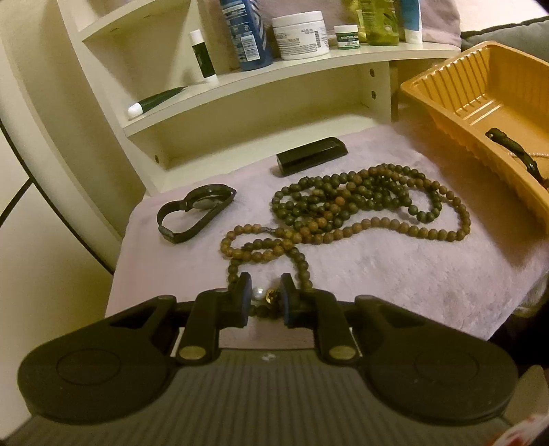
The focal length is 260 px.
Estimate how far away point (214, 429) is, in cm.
3.5
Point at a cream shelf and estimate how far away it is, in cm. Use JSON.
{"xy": [275, 69], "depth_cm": 23.5}
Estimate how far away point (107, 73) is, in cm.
21.2
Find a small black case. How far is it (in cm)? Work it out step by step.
Location: (311, 156)
Endpoints: (308, 143), (315, 166)
Size in the image = √((315 − 308)² + (166 − 143)²) = 24 px
True size ≈ 2.4 cm
Depth = focal length × true size / size in the image = 260 × 2.4 / 24 = 26.0 cm
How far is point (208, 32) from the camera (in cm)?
25.3
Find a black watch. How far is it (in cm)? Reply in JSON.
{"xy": [196, 213], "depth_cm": 24.0}
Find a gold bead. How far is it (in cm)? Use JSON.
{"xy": [269, 295], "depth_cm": 15.8}
